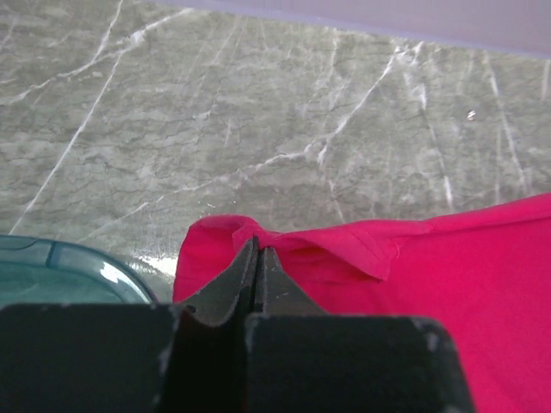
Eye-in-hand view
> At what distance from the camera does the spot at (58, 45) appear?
31.5 centimetres
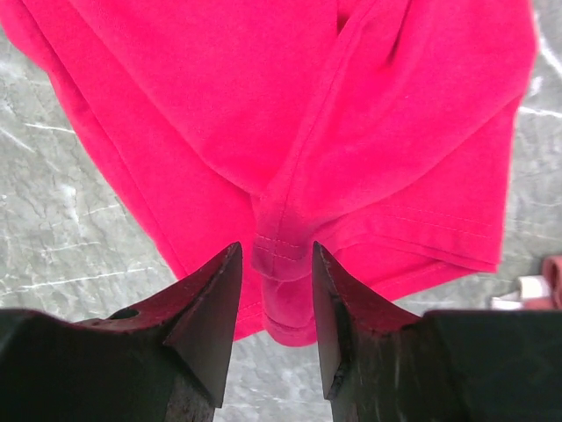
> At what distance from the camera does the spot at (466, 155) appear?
17.7 centimetres
